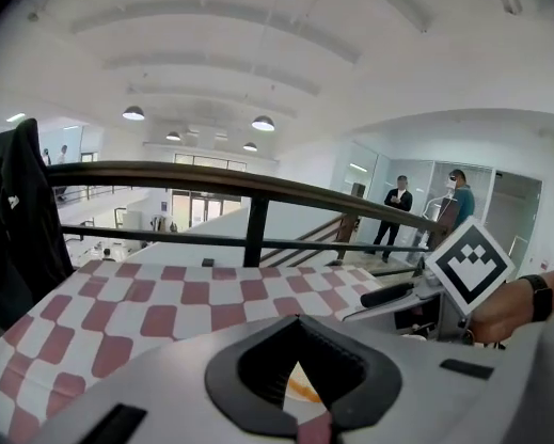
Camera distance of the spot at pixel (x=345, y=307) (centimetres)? 35.4 cm
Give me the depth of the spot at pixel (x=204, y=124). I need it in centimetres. 495.3 cm
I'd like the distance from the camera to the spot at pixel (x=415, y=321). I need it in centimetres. 10.7 cm
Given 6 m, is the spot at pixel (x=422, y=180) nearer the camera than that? yes
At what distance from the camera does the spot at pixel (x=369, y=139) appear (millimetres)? 2945 mm
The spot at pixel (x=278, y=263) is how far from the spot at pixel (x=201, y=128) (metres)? 5.471 m
